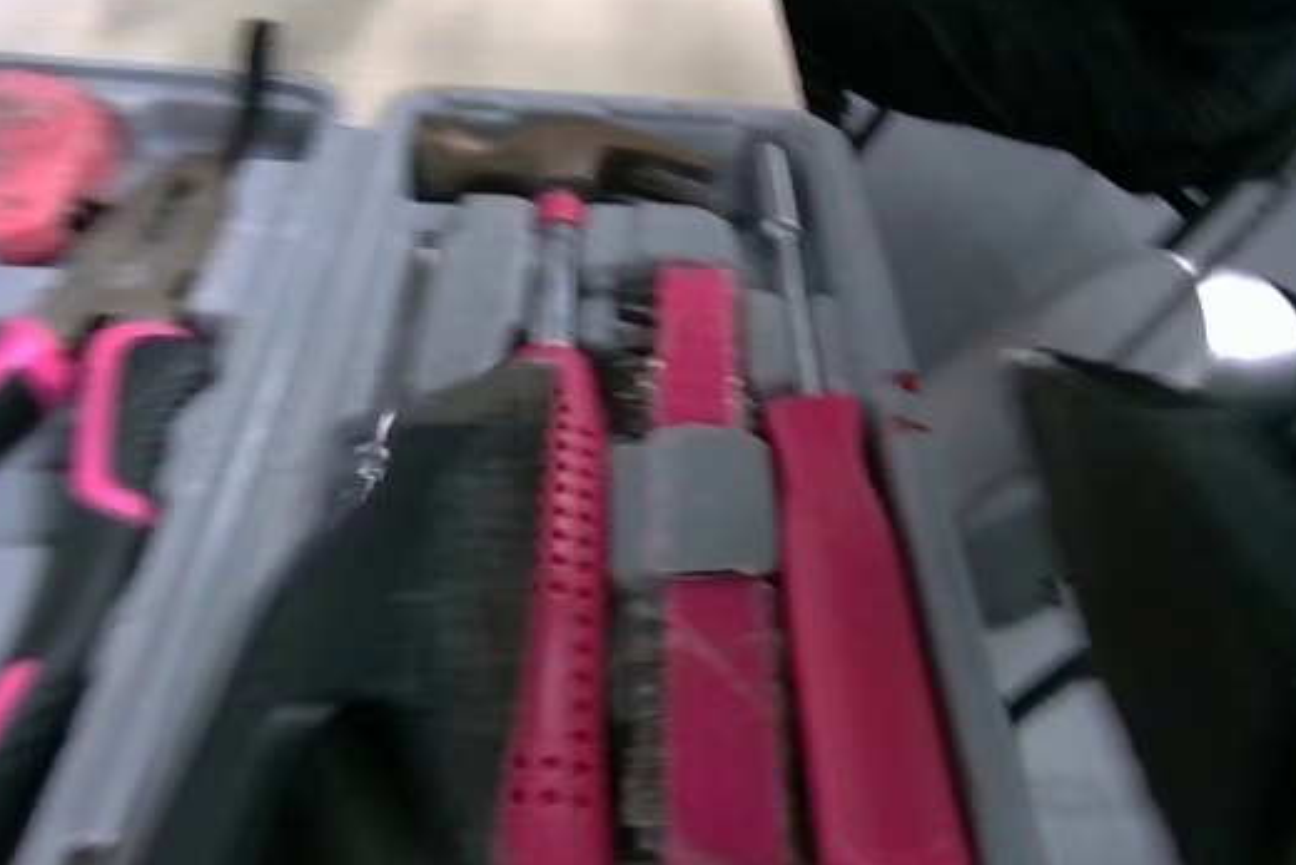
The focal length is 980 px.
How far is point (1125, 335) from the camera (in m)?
0.377
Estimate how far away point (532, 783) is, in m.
0.134
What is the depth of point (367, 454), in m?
0.174
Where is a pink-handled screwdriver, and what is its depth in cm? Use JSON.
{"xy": [883, 801], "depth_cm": 13.8}
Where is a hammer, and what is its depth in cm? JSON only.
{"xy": [596, 158], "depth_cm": 23.7}
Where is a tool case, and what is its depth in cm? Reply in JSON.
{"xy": [375, 295], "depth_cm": 19.9}
